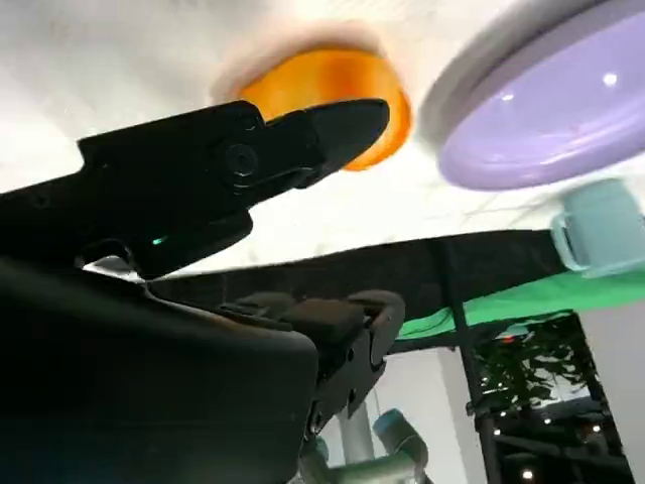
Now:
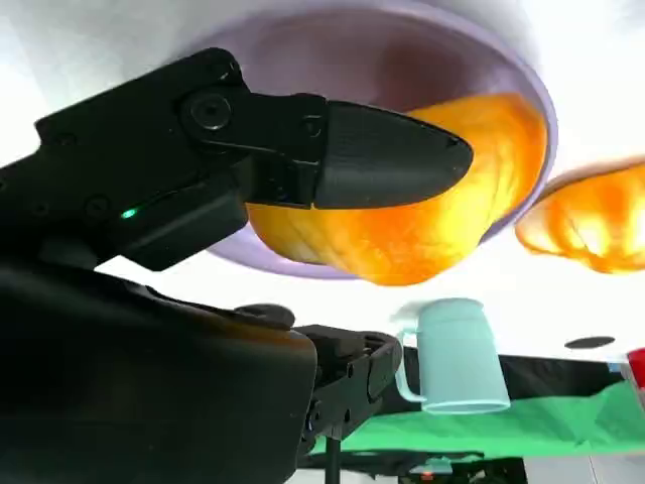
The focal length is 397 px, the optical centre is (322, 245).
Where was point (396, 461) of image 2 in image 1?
[483, 331]
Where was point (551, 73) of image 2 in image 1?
out of view
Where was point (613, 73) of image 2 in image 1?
out of view
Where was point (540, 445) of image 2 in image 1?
[630, 292]
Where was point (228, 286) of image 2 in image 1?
[410, 211]
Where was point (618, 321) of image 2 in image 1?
out of view
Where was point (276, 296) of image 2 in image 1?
[445, 211]
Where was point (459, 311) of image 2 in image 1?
[603, 191]
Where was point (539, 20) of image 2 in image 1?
out of view
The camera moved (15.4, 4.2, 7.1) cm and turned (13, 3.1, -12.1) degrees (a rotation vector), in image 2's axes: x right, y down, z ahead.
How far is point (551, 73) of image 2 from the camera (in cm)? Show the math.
Match in image 1: out of view, so can't triangulate
Depth ≈ 16.5 cm
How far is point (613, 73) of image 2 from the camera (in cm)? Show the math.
Match in image 1: out of view, so can't triangulate
Depth ≈ 16.3 cm
